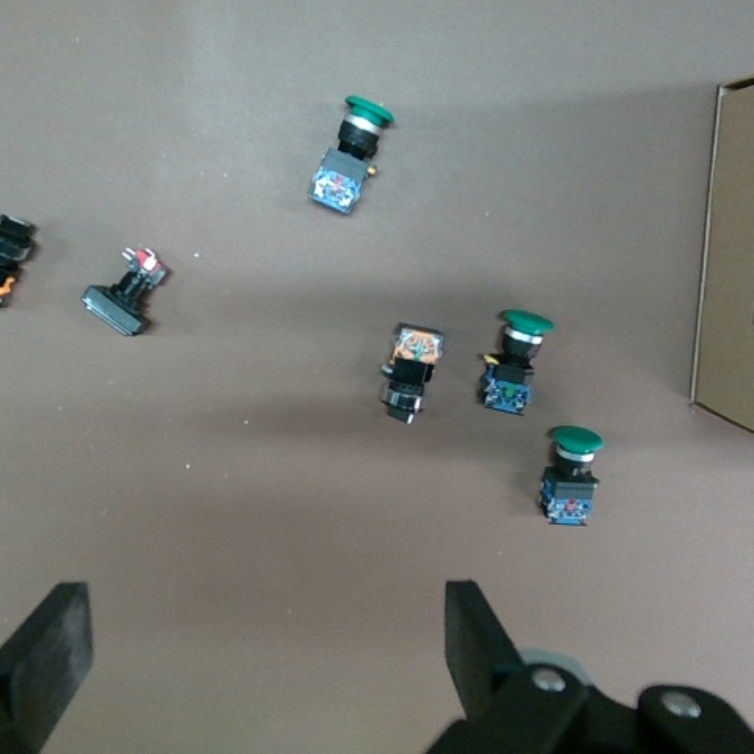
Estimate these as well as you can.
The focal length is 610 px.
Input: how far left-right is the cardboard box near (753, 253) relative to the hand
Output: Around 319 mm right.
Input: how much further forward from fingertips to the cardboard box near (753, 253)
Output: That'd be 260 mm.
Input: Need the vertical delta between the gripper's pointing axis and the cardboard box near (753, 253) in tool coordinates.
Output: I'd say 116 mm up.
